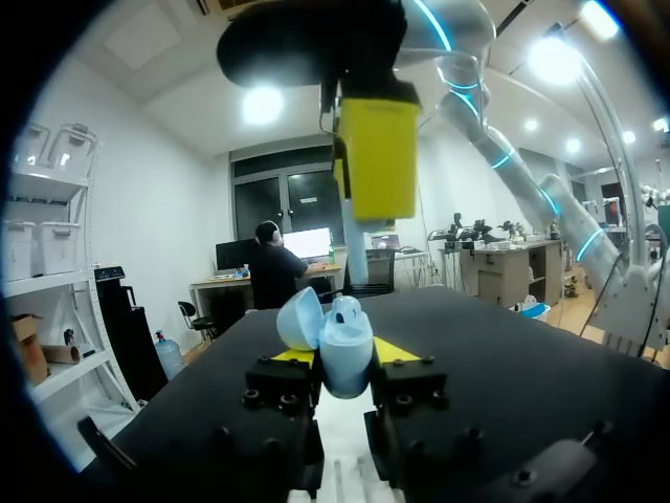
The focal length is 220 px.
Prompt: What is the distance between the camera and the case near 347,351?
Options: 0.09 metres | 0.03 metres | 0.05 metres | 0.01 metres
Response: 0.09 metres

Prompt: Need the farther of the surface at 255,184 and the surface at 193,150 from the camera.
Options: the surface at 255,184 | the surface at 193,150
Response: the surface at 255,184

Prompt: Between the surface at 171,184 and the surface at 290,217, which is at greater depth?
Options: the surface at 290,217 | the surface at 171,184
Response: the surface at 290,217

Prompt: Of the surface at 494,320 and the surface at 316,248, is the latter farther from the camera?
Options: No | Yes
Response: Yes

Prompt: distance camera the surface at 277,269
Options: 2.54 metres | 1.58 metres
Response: 1.58 metres

